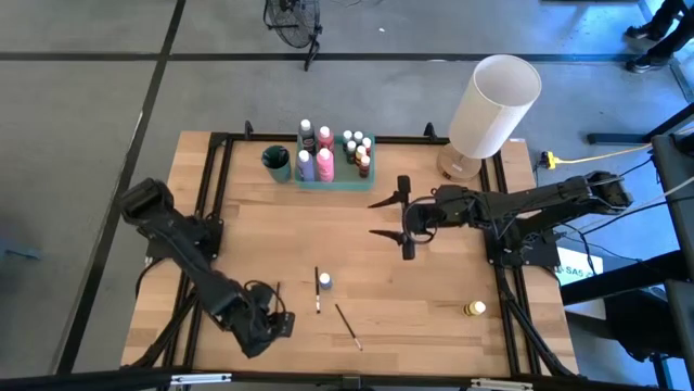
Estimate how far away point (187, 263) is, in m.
0.659
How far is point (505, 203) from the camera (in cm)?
72.1
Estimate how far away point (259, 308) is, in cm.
80.3
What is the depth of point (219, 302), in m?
0.675
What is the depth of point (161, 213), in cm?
64.3
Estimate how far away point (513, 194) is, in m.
0.723
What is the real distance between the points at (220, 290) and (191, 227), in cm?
27.2
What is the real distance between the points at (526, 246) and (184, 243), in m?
0.828
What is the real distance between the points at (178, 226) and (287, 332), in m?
0.365
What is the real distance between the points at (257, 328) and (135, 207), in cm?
33.5
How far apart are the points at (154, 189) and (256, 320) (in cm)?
33.4
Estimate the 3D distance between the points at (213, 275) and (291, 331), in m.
0.234
